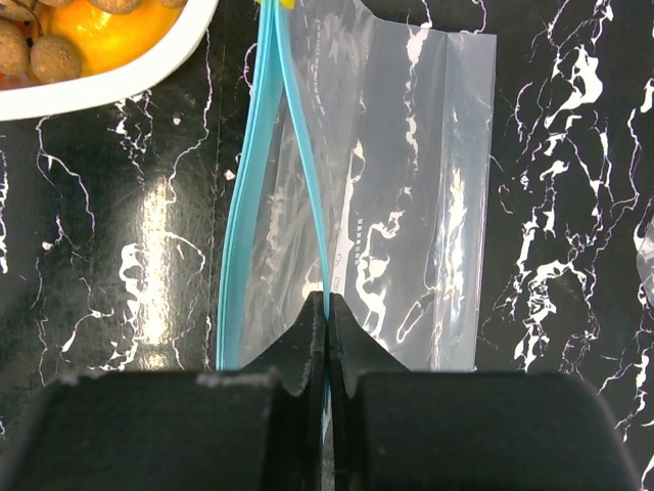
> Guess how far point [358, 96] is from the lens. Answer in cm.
27.1 cm.
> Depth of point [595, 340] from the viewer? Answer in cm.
32.7 cm.
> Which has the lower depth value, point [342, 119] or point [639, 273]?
Point [342, 119].
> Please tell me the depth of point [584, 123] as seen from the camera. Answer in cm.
28.8 cm.
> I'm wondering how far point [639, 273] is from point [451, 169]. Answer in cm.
18.1 cm.
